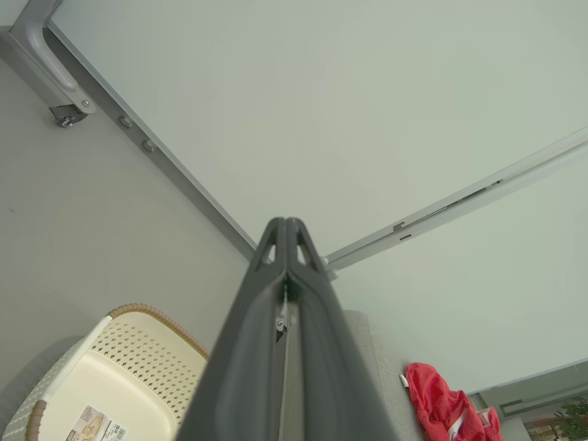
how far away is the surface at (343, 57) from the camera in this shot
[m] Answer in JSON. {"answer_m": 0.657}
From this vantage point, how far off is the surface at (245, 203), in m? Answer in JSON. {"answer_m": 0.871}
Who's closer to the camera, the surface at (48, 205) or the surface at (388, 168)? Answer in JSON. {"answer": "surface at (48, 205)"}
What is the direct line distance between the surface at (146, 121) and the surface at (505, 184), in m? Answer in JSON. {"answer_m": 0.964}
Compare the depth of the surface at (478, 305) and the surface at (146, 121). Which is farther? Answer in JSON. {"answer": "surface at (478, 305)"}
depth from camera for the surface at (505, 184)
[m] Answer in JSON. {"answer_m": 0.824}
